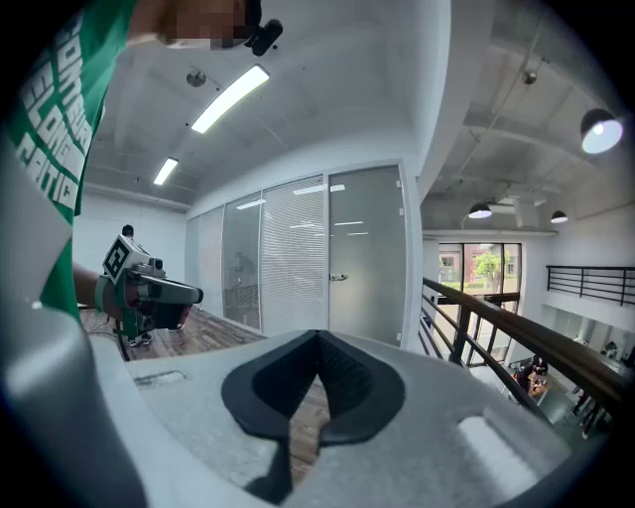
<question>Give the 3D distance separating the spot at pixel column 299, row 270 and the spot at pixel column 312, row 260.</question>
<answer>Around 0.22 meters.</answer>
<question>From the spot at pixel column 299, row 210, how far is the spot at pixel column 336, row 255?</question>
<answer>Best guess: 0.77 meters.</answer>
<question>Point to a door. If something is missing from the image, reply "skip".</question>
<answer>column 364, row 258</answer>
